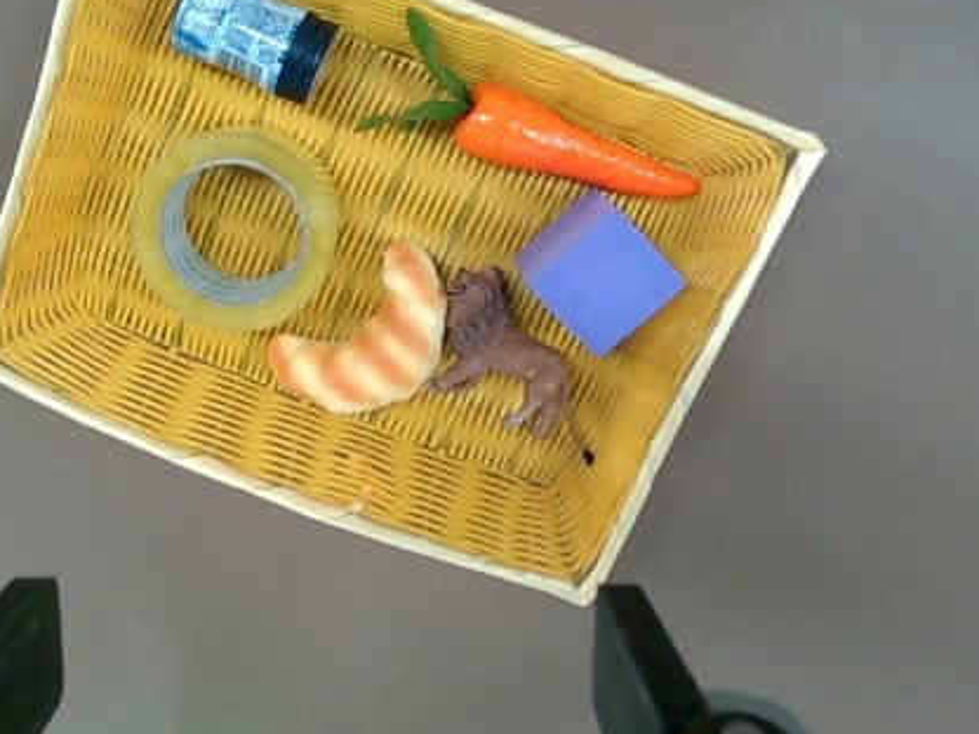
> The toy carrot is not as close as the tape to which side edge of the photo, right or left?
A: right B: left
B
> To retreat from the tape, should a gripper at the image's centre head right or left in the picture?
A: left B: right
B
> Picture a shutter sliding down over the image from the top. Which gets covered first: the toy carrot or the purple block at pixel <596, 271>?
A: the purple block B: the toy carrot
B
> In OpenGL-style texture coordinates with v = 0 at the bottom of the image, which has the smaller v, the toy carrot or the purple block at pixel <596, 271>?
A: the toy carrot B: the purple block
B
